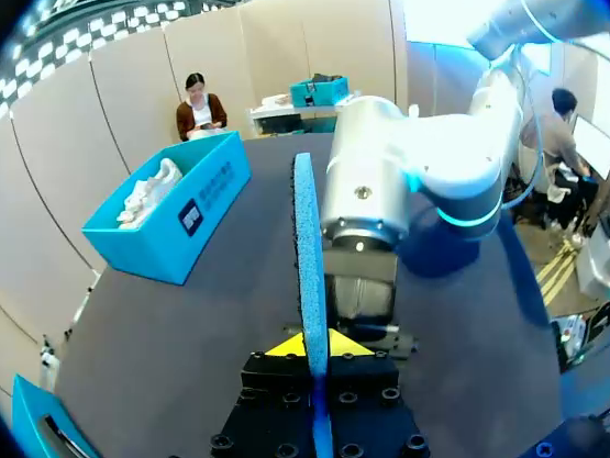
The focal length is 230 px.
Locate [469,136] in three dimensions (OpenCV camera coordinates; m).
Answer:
(0.163, -0.096, 0.177)

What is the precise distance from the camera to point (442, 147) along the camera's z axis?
7.65 inches

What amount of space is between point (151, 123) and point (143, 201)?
5.773ft

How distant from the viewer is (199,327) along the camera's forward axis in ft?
1.012

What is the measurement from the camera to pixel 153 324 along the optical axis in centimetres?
31.8

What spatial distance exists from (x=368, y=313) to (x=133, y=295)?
46.9 centimetres

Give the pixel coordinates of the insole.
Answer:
[307,236]

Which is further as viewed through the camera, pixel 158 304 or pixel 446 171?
pixel 158 304

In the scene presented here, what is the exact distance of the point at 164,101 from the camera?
5.370 ft

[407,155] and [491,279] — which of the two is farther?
[491,279]

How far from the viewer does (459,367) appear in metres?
0.203

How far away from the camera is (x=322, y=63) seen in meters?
1.746

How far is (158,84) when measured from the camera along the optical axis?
150.7cm

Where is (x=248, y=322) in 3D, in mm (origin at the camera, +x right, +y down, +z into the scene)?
(-82, 132, 308)

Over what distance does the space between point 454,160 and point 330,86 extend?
135.0cm

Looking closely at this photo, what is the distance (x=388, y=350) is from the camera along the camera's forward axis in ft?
0.582

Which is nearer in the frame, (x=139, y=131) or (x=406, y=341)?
(x=406, y=341)

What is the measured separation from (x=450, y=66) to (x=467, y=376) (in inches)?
77.73
